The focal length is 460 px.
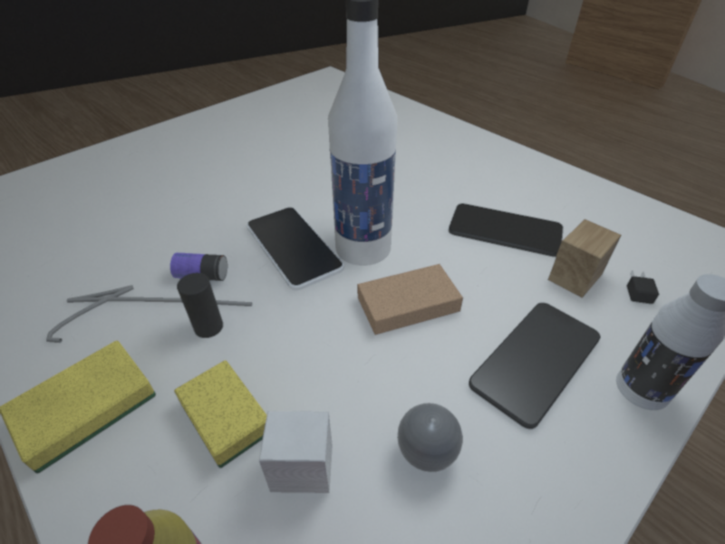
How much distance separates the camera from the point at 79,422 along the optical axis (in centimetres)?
41.7

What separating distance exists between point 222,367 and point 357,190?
0.24m

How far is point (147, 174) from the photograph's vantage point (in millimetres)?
769

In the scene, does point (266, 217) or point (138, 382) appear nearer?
point (138, 382)

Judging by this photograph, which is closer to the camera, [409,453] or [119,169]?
[409,453]

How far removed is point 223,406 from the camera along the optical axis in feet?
1.40

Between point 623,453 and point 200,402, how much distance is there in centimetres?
39.1

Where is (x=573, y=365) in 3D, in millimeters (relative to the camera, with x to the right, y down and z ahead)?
(219, 97, 479)

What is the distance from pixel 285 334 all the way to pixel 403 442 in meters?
0.20

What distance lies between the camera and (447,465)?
0.38 metres

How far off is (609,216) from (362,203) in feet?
1.28

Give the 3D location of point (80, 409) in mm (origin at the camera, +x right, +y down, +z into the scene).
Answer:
(-260, 127, 426)

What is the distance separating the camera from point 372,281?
547 mm

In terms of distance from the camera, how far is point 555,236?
2.077 ft

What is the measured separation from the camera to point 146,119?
7.767ft

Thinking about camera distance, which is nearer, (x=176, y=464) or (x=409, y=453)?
(x=409, y=453)

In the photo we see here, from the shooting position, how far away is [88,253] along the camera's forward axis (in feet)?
2.05
